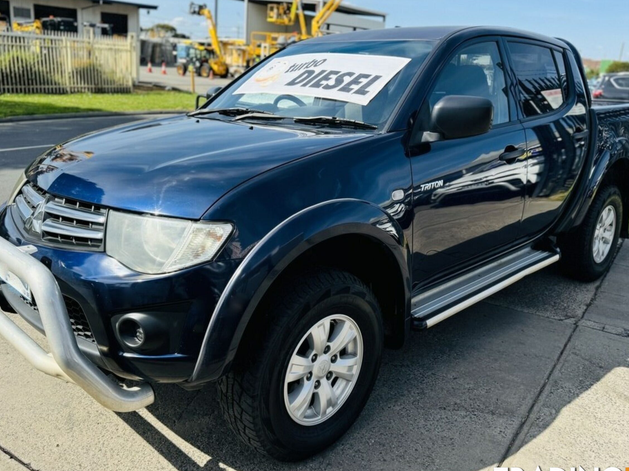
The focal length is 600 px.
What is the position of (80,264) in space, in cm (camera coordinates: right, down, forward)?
(-86, 11, 220)

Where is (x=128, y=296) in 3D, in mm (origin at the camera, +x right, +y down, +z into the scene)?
(-645, 210, 2100)

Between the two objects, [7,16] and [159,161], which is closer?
[159,161]

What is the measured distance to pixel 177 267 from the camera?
2.10 m

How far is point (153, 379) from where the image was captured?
85.8 inches

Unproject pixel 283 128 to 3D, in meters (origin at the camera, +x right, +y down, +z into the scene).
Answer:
(-0.15, -0.53, 2.96)

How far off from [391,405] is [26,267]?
1.78 m

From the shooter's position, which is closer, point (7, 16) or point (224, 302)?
point (224, 302)

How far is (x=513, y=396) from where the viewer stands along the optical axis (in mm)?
3124

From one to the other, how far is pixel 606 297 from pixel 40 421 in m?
3.90

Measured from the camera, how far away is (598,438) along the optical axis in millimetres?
2807

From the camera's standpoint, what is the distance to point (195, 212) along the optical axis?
7.03 ft

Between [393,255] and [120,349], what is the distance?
4.00 ft

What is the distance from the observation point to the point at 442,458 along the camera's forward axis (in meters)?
2.62

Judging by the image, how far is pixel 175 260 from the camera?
6.96ft

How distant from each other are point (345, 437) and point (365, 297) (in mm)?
668

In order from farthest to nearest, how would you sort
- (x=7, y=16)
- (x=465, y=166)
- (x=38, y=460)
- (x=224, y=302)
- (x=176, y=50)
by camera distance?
(x=176, y=50), (x=7, y=16), (x=465, y=166), (x=38, y=460), (x=224, y=302)

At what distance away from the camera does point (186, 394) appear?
9.81 ft

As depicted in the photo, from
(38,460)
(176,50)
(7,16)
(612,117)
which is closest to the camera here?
(38,460)

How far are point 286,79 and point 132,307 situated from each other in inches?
72.9

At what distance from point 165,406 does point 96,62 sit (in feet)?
67.1

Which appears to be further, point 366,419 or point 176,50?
point 176,50

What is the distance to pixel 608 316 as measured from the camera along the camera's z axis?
13.8ft
